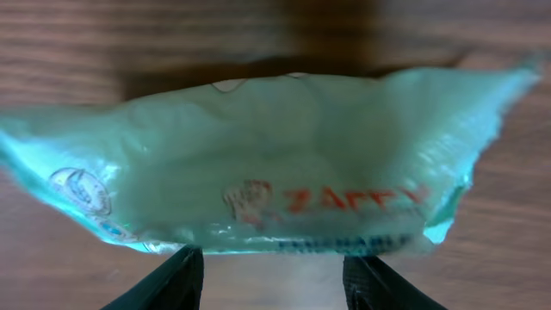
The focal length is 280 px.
**Question:** Can you tell me how I should move the hand, sideways, vertically and forward or back, to get to the green packet at column 299, row 163, in cm? Roughly is fine.
**Answer:** Approximately 1 cm right, 4 cm up and 0 cm back.

